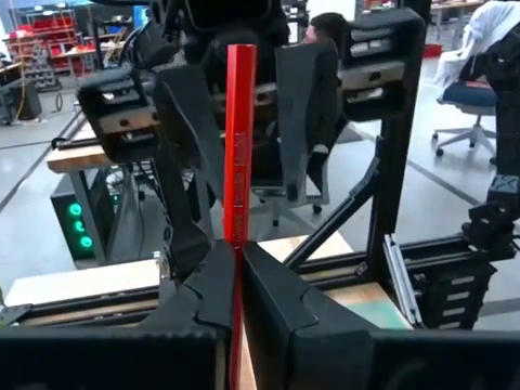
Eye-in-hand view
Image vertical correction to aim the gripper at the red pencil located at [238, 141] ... up
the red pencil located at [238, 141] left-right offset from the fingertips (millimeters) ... 2 left
